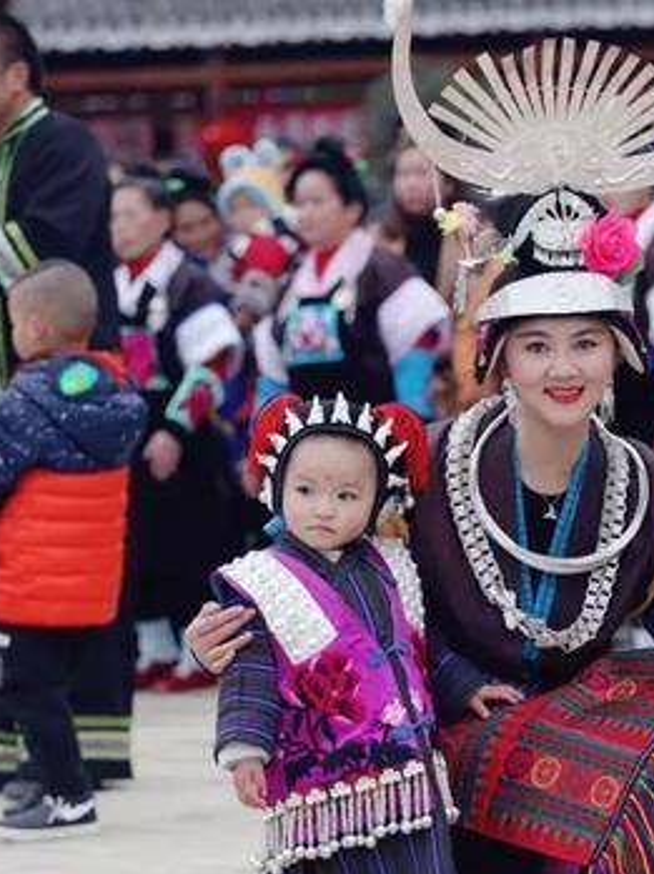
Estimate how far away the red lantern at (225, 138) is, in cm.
1683.6
